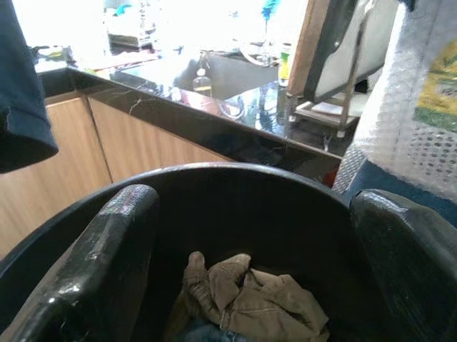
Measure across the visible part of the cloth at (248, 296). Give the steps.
Real size: about 15.7 cm
Edges: (178, 295), (313, 297)
Apparent size = sqrt((313 - 178)^2 + (297 - 295)^2) = 135 px
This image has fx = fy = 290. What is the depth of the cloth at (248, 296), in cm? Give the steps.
Depth = focal length * real size / apparent size = 290 * 15.7 / 135 = 33.7 cm
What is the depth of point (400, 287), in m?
0.075
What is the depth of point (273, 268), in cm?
34.8
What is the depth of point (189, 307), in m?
0.326
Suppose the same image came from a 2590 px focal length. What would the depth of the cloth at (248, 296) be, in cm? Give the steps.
Depth = focal length * real size / apparent size = 2590 * 15.7 / 135 = 301.2 cm
